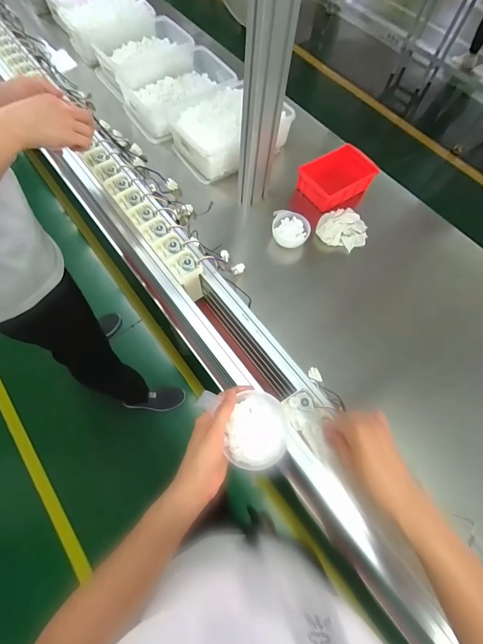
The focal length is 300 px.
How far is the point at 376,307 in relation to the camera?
5.137 feet

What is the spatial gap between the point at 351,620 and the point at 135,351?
53.62 inches

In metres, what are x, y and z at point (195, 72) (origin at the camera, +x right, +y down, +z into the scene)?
(-0.157, -0.851, 1.010)

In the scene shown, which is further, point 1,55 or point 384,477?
point 1,55

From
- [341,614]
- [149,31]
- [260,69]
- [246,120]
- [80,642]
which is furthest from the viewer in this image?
[149,31]

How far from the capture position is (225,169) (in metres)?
0.84

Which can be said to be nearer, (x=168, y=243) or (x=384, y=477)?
(x=384, y=477)

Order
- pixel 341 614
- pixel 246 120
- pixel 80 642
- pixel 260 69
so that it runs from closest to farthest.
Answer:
pixel 341 614
pixel 80 642
pixel 260 69
pixel 246 120

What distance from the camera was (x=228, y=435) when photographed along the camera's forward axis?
401mm

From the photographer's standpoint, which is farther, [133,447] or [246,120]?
[133,447]

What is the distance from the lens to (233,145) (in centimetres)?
80.4

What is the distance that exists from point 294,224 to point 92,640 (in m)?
0.80

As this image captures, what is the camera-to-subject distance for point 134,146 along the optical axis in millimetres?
861

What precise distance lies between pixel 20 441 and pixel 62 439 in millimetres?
146

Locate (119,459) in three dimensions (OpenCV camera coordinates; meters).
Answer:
(-0.513, 0.579, 1.245)

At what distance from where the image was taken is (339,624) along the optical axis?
8.94 inches

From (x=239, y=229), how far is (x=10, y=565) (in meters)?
1.73

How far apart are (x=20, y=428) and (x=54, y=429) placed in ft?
0.41

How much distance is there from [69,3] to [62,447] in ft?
5.36

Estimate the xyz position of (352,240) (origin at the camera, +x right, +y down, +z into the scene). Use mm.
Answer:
(295, -216, 790)

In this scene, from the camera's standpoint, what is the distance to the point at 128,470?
4.085 feet

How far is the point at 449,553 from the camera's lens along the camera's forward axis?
0.31 meters

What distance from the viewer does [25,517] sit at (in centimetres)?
138.8
